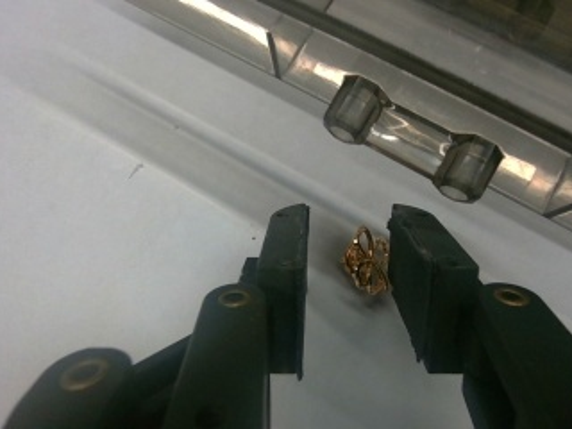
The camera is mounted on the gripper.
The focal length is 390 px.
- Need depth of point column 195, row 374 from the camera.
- The depth is 2.1 in.
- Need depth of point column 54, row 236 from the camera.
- The depth is 4.9 in.
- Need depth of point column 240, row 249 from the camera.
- The depth is 4.7 in.
